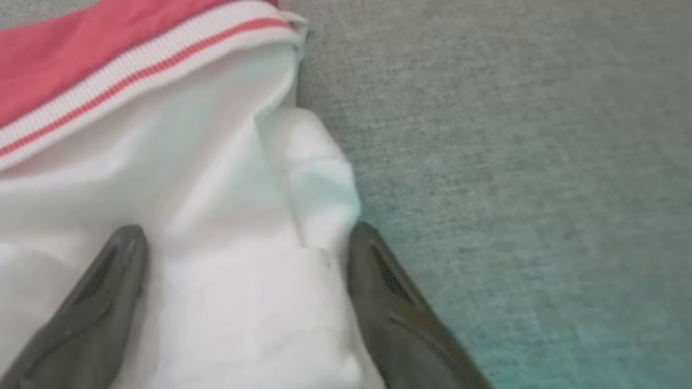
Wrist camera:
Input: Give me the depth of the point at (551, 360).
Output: ~89 mm
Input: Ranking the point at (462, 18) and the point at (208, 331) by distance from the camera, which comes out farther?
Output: the point at (462, 18)
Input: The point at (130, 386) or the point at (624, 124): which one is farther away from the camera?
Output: the point at (624, 124)
